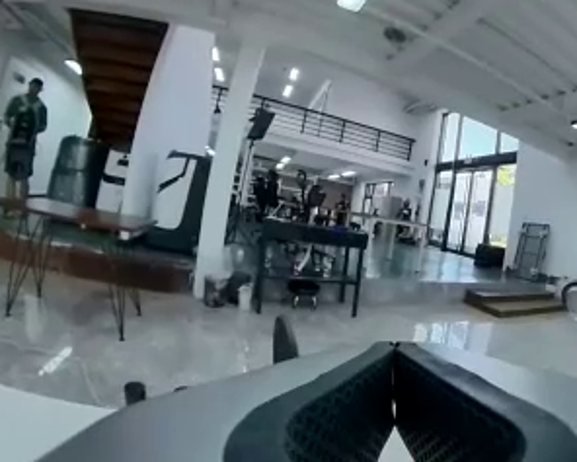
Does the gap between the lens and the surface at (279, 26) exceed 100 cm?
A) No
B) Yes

B

